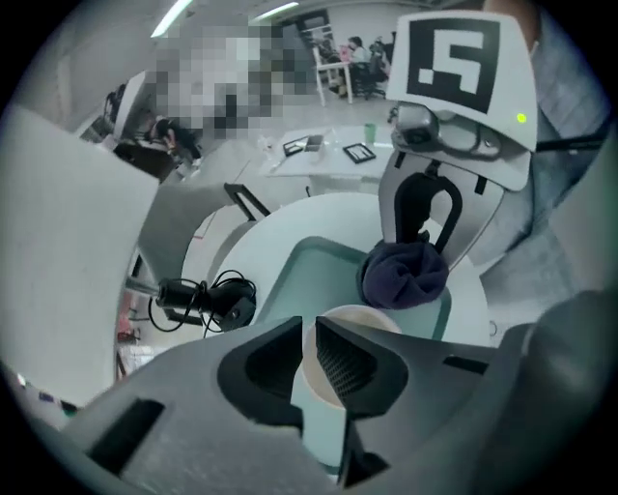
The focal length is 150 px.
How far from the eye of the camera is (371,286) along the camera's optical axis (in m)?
0.11

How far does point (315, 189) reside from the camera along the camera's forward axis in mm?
807

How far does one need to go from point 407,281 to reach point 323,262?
147mm

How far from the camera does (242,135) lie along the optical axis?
8.094ft

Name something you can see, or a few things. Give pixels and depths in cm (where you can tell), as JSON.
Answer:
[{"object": "pale mug", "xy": [378, 316]}, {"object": "teal tray", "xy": [289, 281], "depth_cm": 22.7}, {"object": "dark blue cloth", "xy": [407, 275], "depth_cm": 8.6}]

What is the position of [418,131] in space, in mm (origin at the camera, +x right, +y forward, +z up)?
(69, 65, 73)

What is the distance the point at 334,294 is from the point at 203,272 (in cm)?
140.5

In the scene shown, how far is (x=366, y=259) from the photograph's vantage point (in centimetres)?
13.6

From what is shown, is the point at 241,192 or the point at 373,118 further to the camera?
the point at 373,118

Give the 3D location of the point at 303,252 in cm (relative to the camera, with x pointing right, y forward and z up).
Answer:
(-0.8, 24.0, -1.0)

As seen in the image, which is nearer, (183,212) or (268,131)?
(183,212)

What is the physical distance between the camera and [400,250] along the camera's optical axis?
0.347ft

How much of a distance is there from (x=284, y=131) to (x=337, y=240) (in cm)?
267.0

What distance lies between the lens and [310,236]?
23.2 centimetres

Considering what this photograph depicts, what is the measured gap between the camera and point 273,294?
217 millimetres

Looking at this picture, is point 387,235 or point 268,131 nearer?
point 387,235

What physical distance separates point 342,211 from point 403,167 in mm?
153

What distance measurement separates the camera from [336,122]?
180.7 cm
